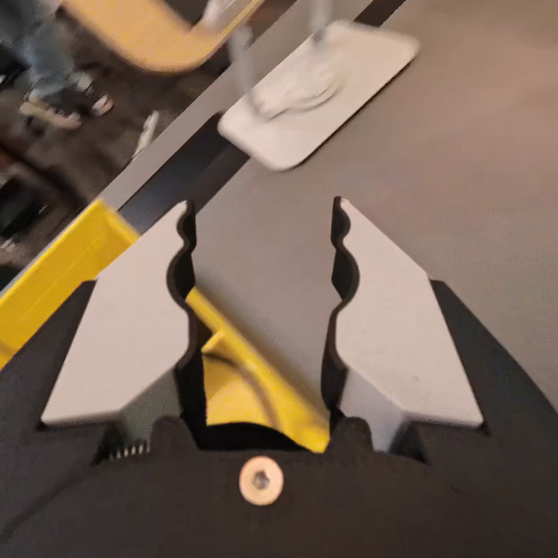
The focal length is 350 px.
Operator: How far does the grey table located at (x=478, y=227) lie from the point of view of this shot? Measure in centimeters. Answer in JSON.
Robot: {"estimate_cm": 29.2}
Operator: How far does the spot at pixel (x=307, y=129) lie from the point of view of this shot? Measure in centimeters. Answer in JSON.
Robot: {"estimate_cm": 39.6}
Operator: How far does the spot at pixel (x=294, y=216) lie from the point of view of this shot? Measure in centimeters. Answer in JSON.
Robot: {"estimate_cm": 36.2}
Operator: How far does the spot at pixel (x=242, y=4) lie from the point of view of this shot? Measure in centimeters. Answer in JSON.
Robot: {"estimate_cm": 25.4}
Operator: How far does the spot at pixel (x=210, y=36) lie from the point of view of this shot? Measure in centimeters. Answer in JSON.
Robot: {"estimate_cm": 25.8}
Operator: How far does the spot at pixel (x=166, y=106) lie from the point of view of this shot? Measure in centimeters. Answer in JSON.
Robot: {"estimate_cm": 179.4}
